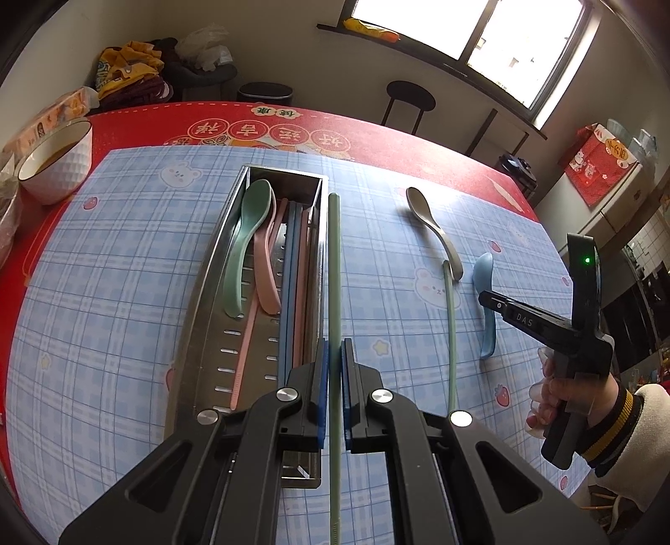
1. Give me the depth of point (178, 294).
Roughly 8 inches
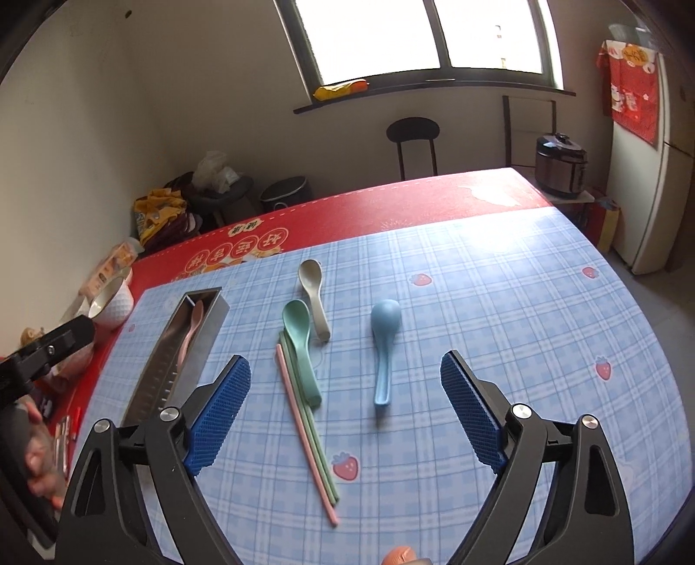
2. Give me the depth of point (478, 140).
Roughly 43 inches
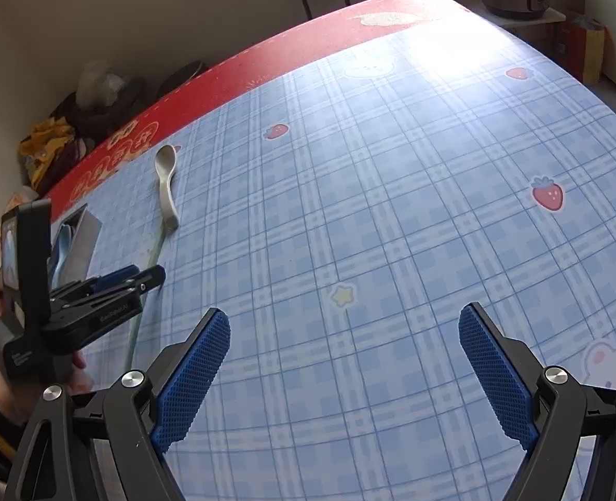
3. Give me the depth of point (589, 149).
Roughly 7 inches
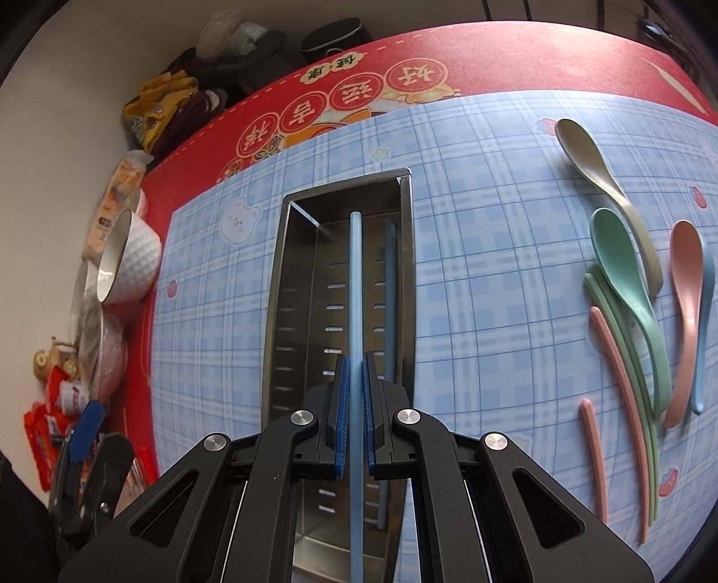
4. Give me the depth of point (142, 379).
Roughly 12 inches
